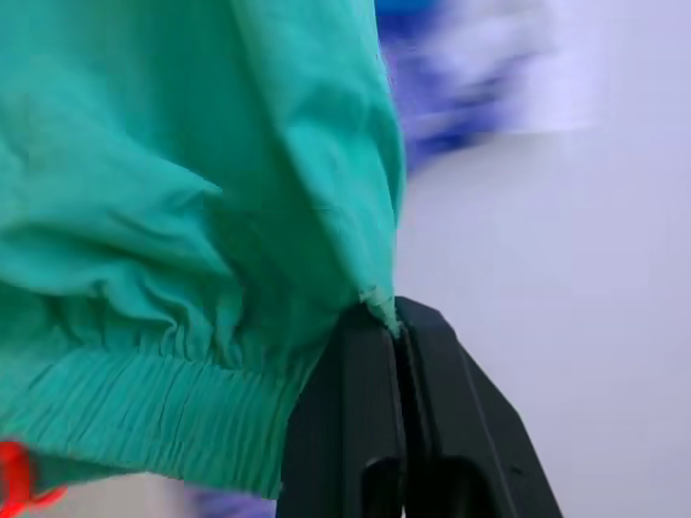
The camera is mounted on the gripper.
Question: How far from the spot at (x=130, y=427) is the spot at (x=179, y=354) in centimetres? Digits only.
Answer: 1.8

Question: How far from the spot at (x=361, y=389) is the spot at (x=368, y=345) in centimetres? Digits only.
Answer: 0.9

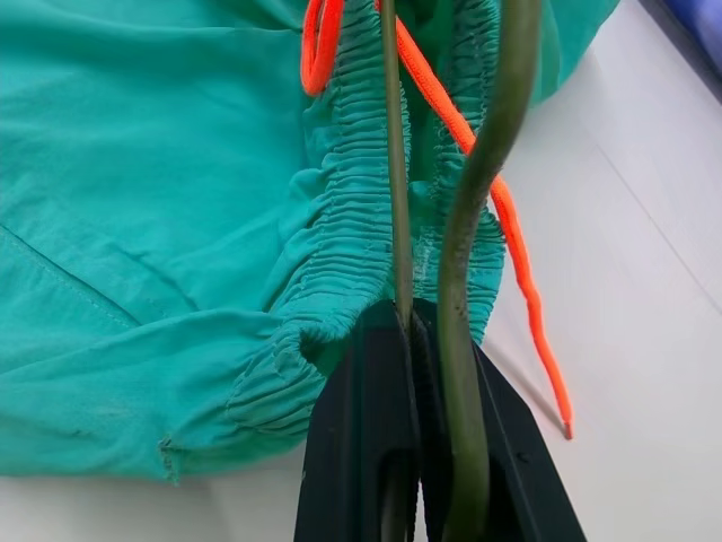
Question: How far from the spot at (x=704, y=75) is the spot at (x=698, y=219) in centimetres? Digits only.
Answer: 20.9

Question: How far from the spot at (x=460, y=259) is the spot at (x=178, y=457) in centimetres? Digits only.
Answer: 7.2

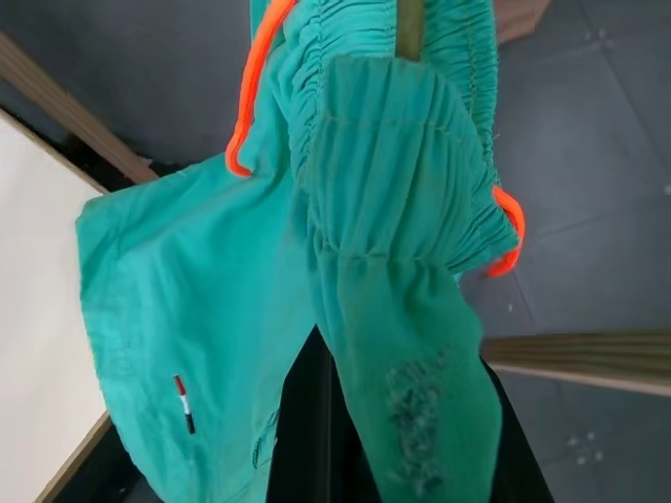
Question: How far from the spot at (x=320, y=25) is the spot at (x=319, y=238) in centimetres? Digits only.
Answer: 5.9

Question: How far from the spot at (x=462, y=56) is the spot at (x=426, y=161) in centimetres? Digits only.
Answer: 3.5

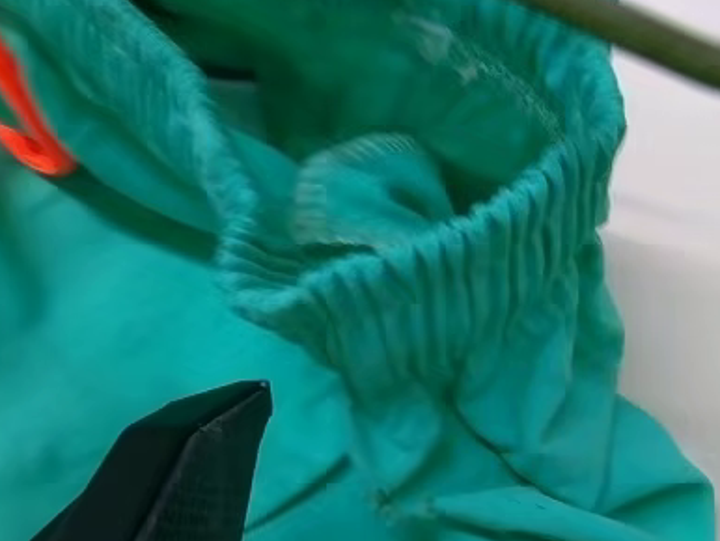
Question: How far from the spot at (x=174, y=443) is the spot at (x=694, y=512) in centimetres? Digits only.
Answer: 9.8

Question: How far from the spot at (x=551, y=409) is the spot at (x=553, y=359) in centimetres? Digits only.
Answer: 0.9

